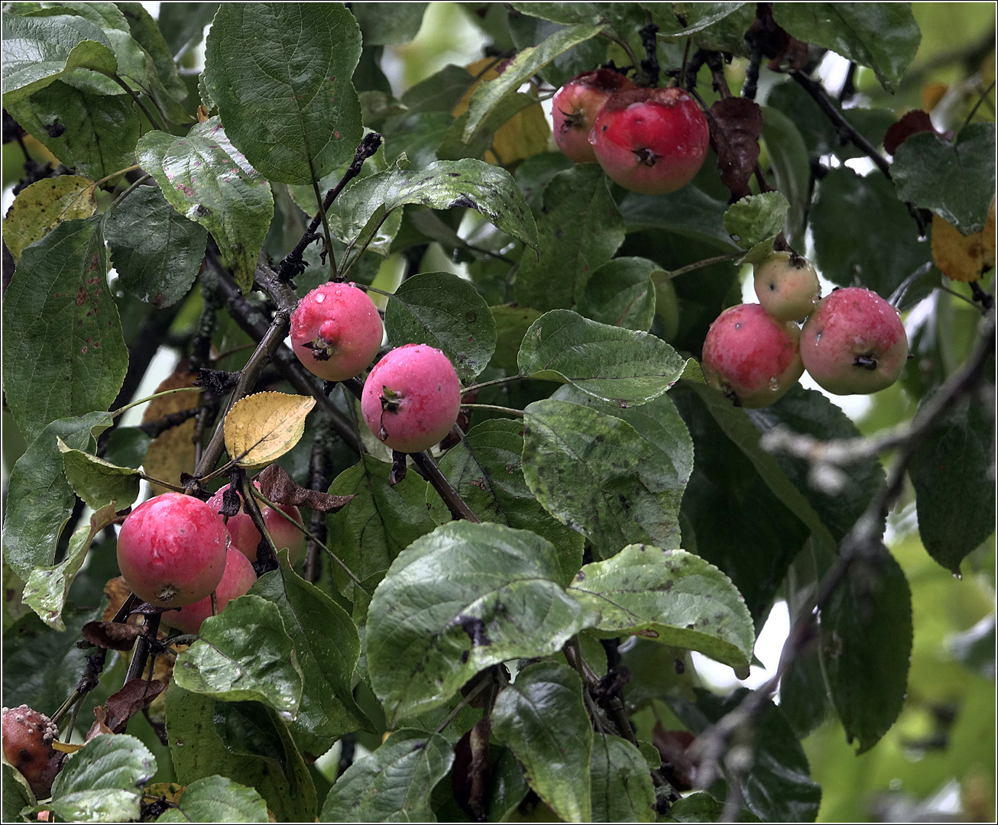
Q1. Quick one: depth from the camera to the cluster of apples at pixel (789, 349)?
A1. Estimated at 0.562 meters.

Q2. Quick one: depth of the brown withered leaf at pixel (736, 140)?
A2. Estimated at 0.583 meters.

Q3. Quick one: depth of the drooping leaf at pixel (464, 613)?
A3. Estimated at 0.425 meters.

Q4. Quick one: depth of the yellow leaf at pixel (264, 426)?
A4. Estimated at 0.473 meters.

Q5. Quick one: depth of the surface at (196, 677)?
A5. Estimated at 0.446 meters.

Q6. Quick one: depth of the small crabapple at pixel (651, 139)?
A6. Estimated at 0.560 meters.

